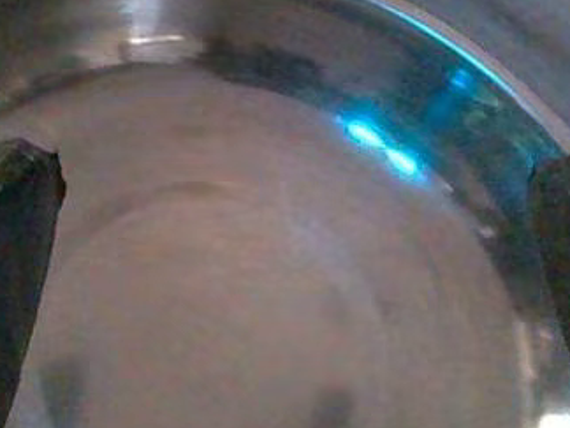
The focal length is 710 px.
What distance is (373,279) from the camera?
6.52 inches

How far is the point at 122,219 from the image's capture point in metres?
0.161

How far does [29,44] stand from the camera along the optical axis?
0.154m

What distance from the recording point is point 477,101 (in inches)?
6.65

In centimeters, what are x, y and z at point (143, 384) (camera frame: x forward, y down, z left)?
(14.0, 3.3, 2.8)

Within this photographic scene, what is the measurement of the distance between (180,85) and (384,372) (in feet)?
0.271

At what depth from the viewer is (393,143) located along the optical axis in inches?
7.07

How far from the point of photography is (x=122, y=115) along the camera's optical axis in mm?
168

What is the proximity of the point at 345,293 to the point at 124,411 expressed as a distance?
0.055m

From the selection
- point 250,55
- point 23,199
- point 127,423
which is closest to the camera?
point 23,199

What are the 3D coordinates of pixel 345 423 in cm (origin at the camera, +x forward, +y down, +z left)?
(14.6, 4.1, -1.2)

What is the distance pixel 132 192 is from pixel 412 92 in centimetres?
7.3

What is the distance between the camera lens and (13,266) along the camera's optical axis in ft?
0.263

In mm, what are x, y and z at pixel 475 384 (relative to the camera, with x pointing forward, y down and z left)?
(155, 35, -40)

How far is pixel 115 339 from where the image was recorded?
0.144m

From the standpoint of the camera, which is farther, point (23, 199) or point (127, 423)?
point (127, 423)

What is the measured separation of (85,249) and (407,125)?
0.084 metres

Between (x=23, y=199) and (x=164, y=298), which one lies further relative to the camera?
(x=164, y=298)

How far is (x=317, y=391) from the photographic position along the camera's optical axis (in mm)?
148

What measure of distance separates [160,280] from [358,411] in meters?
0.049

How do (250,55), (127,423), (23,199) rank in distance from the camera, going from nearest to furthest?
(23,199) → (127,423) → (250,55)

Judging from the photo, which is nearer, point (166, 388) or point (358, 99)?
point (166, 388)

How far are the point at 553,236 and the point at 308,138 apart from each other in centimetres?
9.3
